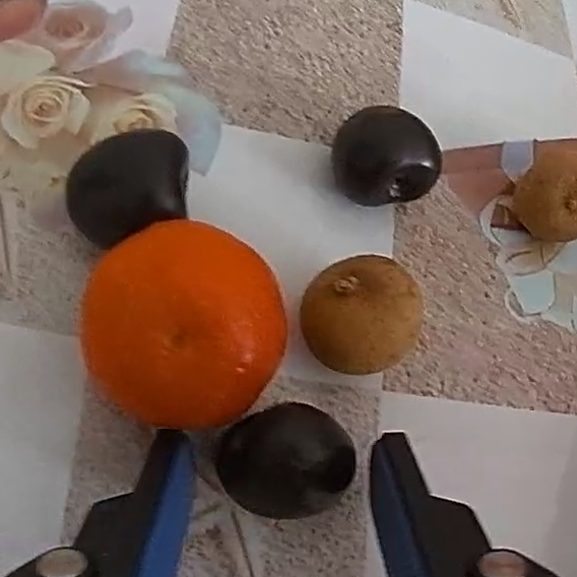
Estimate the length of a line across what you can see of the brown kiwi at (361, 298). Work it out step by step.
Actual size ≈ 2.5 cm
Endpoints: (361, 255), (361, 374)
Size in the image = 374 - 255 = 119 px
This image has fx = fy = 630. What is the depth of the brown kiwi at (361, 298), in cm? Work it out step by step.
Distance from the camera = focal length × actual size / size in the image = 630 × 2.5 / 119 = 13.2 cm
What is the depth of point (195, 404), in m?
0.109
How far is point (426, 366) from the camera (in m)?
0.146
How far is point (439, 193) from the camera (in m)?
0.163
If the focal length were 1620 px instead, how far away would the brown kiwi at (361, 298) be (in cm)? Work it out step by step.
Distance from the camera = focal length × actual size / size in the image = 1620 × 2.5 / 119 = 34.0 cm
